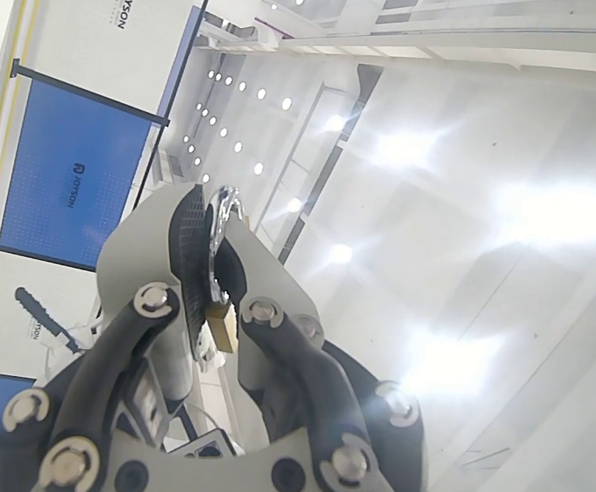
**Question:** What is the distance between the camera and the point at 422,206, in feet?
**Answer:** 18.1

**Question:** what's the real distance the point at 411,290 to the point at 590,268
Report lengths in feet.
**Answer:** 6.4

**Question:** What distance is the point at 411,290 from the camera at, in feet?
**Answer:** 17.9

